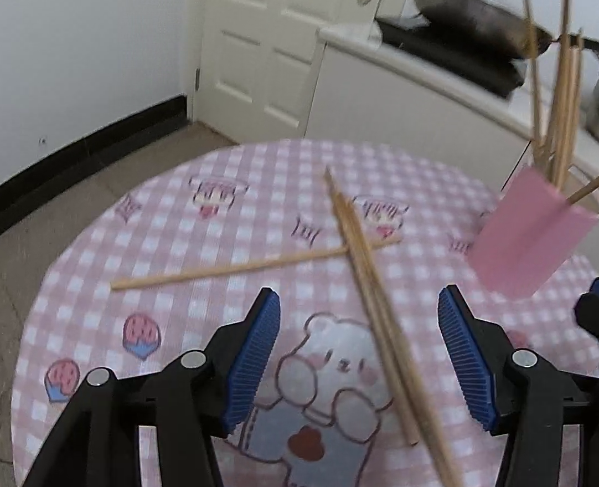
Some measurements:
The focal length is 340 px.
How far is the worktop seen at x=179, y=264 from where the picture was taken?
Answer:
23.9 centimetres
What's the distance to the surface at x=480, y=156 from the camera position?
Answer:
46.5 centimetres
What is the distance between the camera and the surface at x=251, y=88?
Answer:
132.8 centimetres
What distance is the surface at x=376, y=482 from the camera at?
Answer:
15.6 centimetres
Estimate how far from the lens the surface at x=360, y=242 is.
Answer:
27.4 centimetres
